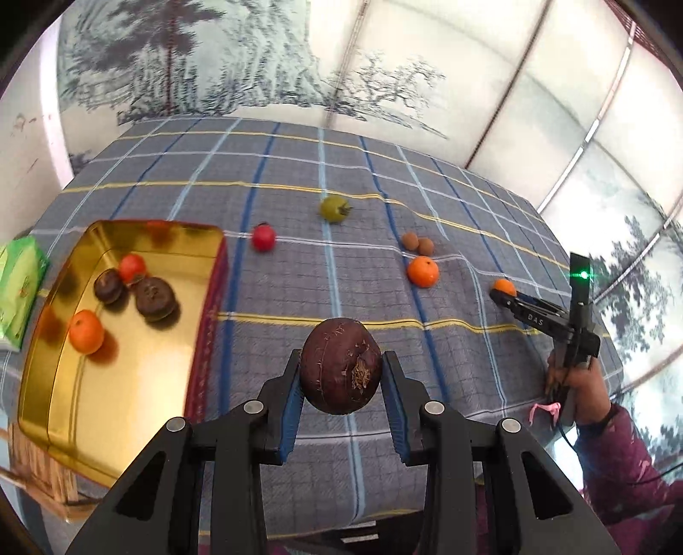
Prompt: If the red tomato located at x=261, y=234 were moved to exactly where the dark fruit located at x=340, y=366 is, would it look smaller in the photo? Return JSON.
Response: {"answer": "no"}

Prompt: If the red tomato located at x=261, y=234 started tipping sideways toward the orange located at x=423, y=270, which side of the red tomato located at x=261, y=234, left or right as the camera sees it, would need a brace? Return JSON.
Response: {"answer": "right"}

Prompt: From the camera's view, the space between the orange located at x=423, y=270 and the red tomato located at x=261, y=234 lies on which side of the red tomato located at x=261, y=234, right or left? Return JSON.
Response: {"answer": "right"}

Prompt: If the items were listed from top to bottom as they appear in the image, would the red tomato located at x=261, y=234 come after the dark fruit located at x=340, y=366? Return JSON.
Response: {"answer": "no"}

